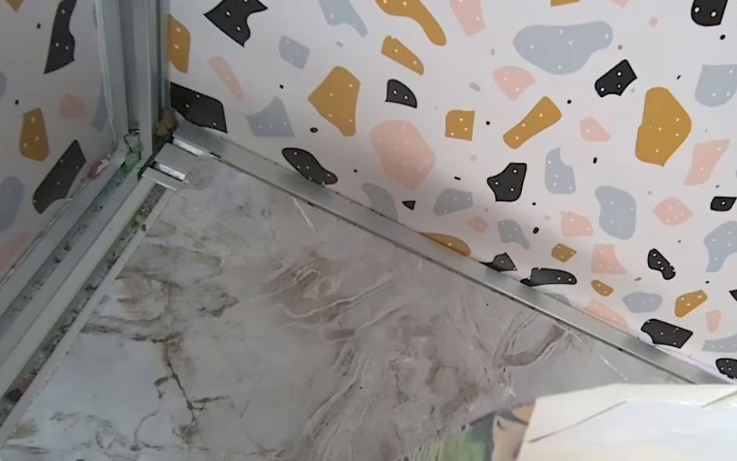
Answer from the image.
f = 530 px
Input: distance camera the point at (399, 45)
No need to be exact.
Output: 41 centimeters.
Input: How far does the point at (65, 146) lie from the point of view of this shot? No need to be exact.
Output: 44 centimeters.
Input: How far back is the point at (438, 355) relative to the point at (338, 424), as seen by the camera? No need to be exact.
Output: 6 centimeters.
